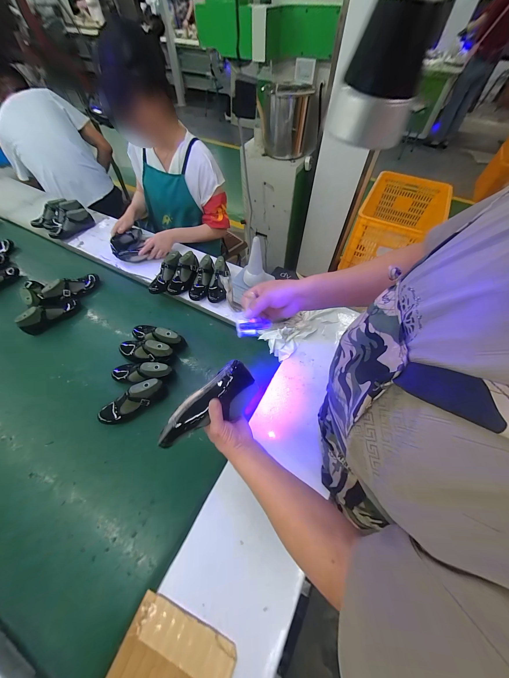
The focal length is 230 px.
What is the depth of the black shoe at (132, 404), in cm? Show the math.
Edge pixels: (102, 423), (162, 381)
Actual size parallel to the image plane ≈ 21.2 cm
Apparent size = √((162 - 102)² + (423 - 381)²) = 73 px
Distance from the camera = focal length × actual size / apparent size = 230 × 21.2 / 73 = 66.8 cm
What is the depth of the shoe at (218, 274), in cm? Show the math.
Edge pixels: (221, 256), (213, 303)
Actual size parallel to the image plane ≈ 18.0 cm
Apparent size = √((221 - 213)² + (303 - 256)²) = 48 px
Distance from the camera = focal length × actual size / apparent size = 230 × 18.0 / 48 = 86.2 cm
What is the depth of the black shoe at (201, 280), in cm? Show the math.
Edge pixels: (210, 256), (193, 301)
Actual size parallel to the image plane ≈ 17.9 cm
Apparent size = √((210 - 193)² + (301 - 256)²) = 48 px
Distance from the camera = focal length × actual size / apparent size = 230 × 17.9 / 48 = 85.8 cm
